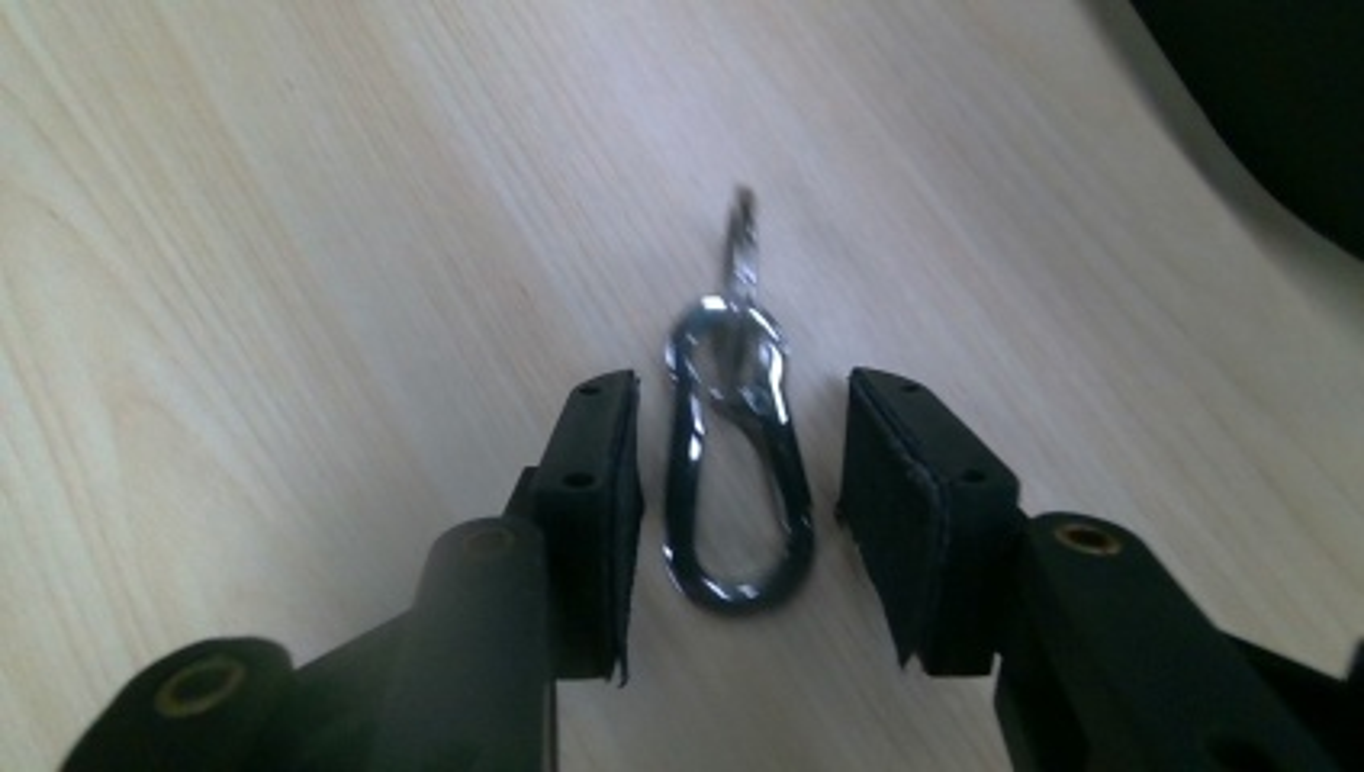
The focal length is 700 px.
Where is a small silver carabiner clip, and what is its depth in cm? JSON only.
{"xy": [722, 323], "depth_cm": 11.4}
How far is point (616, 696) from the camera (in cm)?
11.0
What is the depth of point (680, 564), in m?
0.111
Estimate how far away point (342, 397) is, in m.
0.115
